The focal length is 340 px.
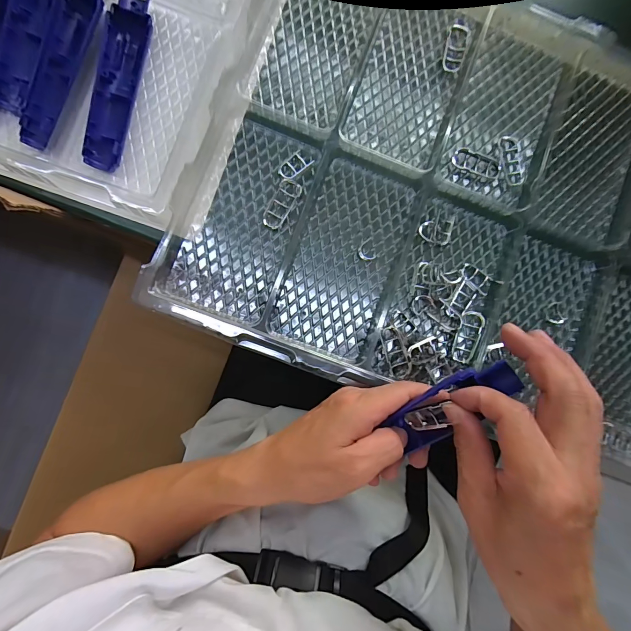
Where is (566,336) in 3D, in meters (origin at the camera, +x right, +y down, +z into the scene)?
(0.262, 0.022, 0.359)

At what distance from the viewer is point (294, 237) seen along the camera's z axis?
1.122 feet

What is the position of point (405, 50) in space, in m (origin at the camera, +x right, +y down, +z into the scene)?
(0.095, -0.282, 0.365)

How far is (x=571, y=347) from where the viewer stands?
1.166 ft

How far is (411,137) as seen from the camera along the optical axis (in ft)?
1.182

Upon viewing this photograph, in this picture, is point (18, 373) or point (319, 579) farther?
point (18, 373)

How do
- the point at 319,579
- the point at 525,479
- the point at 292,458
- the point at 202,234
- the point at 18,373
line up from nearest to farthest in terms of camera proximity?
the point at 525,479
the point at 292,458
the point at 319,579
the point at 202,234
the point at 18,373

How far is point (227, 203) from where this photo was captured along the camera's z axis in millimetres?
340

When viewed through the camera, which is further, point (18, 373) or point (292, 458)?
point (18, 373)

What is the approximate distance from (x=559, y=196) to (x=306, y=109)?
287 millimetres

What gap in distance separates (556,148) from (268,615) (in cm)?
51.8

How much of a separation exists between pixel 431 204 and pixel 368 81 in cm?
14.5

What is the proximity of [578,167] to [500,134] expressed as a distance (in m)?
0.095

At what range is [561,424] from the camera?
0.655 feet

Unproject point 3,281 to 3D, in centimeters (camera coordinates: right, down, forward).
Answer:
(-54.8, -6.0, 60.3)

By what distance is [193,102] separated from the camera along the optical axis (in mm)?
341

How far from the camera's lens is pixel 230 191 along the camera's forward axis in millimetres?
340

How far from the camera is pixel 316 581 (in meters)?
0.284

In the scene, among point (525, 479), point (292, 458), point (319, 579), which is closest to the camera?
point (525, 479)

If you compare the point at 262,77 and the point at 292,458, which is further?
the point at 262,77

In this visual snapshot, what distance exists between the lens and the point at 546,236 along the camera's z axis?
368 millimetres

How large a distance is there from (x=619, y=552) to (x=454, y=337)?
0.490 metres

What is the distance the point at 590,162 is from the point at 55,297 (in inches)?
32.36
